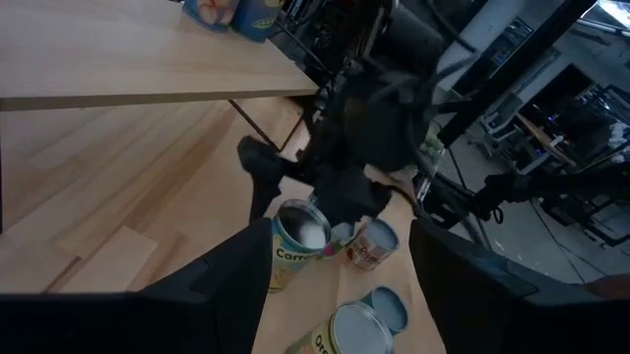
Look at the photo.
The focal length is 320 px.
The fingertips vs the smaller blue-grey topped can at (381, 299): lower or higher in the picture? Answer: The fingertips are higher in the picture.
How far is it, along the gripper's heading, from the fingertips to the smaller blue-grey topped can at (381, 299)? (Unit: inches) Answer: Approximately 10.3 in.
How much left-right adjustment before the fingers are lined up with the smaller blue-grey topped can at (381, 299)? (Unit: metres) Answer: Looks like 0.078 m to the right.
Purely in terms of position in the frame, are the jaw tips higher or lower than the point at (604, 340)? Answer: The jaw tips are higher in the frame.
